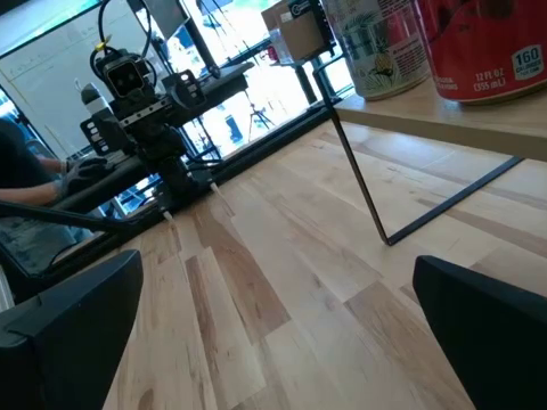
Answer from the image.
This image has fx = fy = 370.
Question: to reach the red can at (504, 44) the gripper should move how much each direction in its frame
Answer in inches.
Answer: right by 4.0; up by 2.6; forward by 3.2

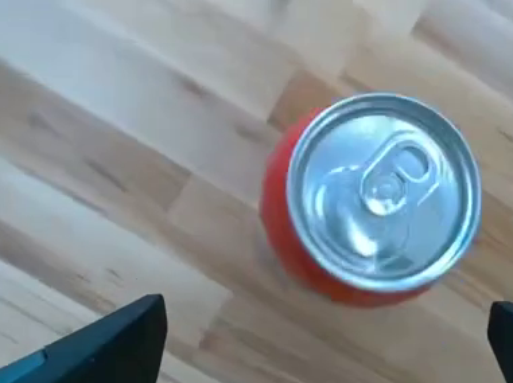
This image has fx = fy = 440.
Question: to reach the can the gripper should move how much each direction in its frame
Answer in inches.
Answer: right by 0.4; up by 0.9; forward by 0.8

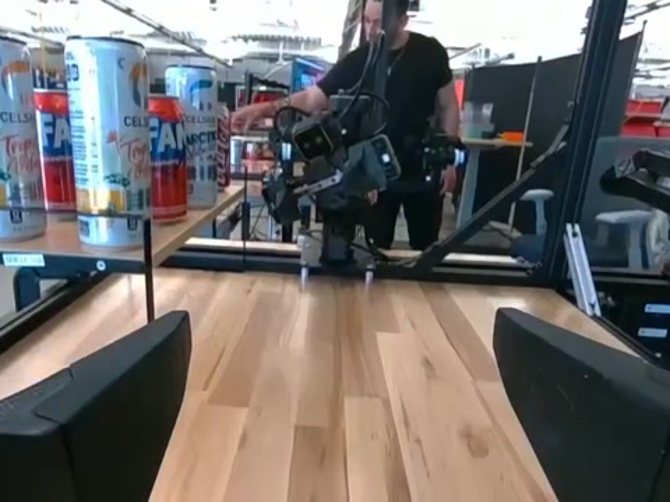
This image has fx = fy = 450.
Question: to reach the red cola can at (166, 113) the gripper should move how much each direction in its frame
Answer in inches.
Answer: left by 5.4; up by 1.4; forward by 13.7

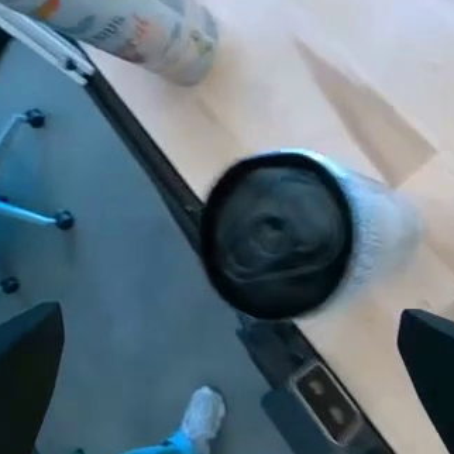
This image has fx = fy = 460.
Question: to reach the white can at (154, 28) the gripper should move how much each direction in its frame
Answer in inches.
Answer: left by 1.5; up by 3.2; forward by 7.9

